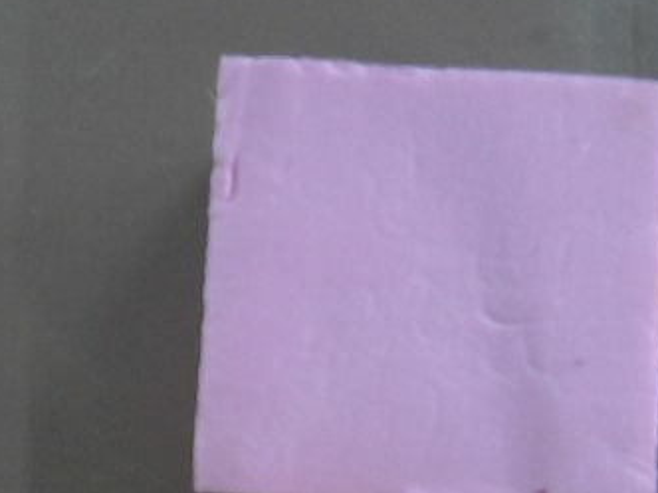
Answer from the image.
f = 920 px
Question: How far back from the surface at (308, 414) is the surface at (585, 50) along the optical axis? Roughly is fine. Use a full sentence.
Answer: The depth of the surface at (585, 50) minus the depth of the surface at (308, 414) comes out to 7 centimetres.

Question: I need to know which of the surface at (113, 472) and the surface at (387, 220) is farther from the camera. Use a full sentence.
Answer: In this photo, of the surface at (113, 472) and the surface at (387, 220), the more distant one is the surface at (113, 472).

Question: Does the surface at (280, 236) sit beyond the 20 centimetres mark from the camera? (yes/no)
Answer: No.

Question: Now find how far the surface at (280, 236) is from the surface at (113, 472). Roughly is fine. Use a full sentence.
Answer: The surface at (113, 472) and the surface at (280, 236) sit about 8 centimetres from each other.

Question: The surface at (308, 414) is how far from the surface at (316, 254)? Roughly is fine. Use a full sentence.
Answer: A string stretched from the surface at (316, 254) to the surface at (308, 414) would measure 2 centimetres.

Question: i need the depth for the surface at (316, 254)
Roughly is fine. Use a full sentence.
Answer: Relative to the camera, the surface at (316, 254) sits at a depth of 12 centimetres.

Question: What's the camera's distance to the surface at (52, 295)? Roughly is fine. Use a full sentence.
Answer: The distance from the camera to the surface at (52, 295) is 18 centimetres.

